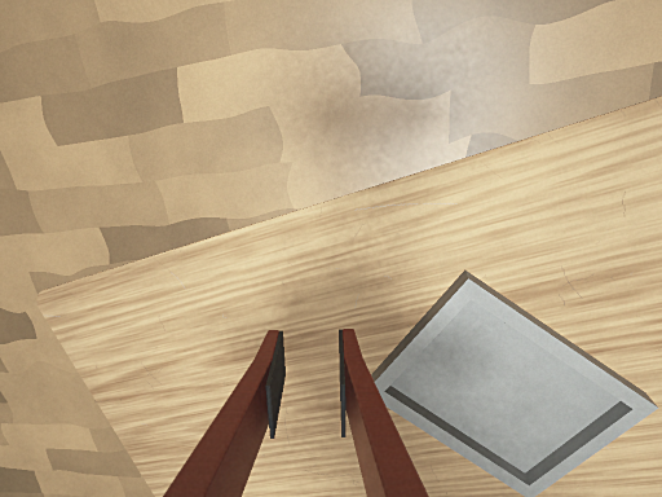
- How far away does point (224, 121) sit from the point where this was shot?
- Around 19.5 cm.
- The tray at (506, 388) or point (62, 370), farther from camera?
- Point (62, 370).
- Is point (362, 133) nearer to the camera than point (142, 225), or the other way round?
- Point (362, 133).
